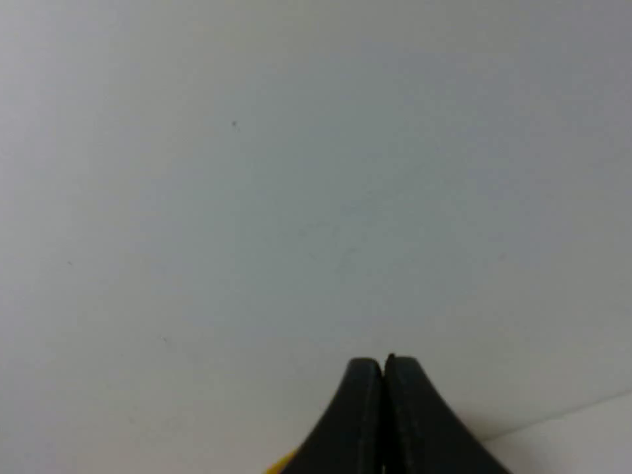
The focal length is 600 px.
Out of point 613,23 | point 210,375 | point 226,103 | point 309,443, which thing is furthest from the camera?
point 210,375

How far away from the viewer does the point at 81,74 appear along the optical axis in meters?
0.572

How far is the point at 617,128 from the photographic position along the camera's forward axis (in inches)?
18.83

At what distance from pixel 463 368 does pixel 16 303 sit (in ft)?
1.598

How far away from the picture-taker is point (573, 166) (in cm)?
49.7

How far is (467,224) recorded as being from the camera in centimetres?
53.5

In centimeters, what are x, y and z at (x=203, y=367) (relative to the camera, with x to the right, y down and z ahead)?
(-12.3, 14.3, 66.7)

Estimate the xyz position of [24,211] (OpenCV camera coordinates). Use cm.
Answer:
(-29.5, -2.5, 63.6)

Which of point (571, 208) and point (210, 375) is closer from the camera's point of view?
point (571, 208)

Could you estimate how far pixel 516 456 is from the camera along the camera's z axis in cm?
55.5

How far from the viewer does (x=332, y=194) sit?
1.828 ft

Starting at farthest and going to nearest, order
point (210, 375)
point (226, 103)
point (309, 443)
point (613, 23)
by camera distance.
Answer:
1. point (210, 375)
2. point (226, 103)
3. point (613, 23)
4. point (309, 443)

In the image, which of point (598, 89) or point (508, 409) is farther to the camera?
point (508, 409)

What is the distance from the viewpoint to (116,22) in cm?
55.0

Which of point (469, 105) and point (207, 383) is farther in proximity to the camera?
point (207, 383)

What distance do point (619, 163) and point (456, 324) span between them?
207mm

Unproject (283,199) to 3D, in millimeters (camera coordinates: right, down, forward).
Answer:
(-31, -35, 570)

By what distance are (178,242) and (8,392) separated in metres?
0.311

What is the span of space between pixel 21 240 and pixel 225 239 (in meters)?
0.221

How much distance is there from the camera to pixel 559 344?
550 millimetres

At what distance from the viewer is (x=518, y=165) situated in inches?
20.00

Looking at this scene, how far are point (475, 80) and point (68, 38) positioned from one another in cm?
36.5

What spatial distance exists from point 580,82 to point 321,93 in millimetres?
217
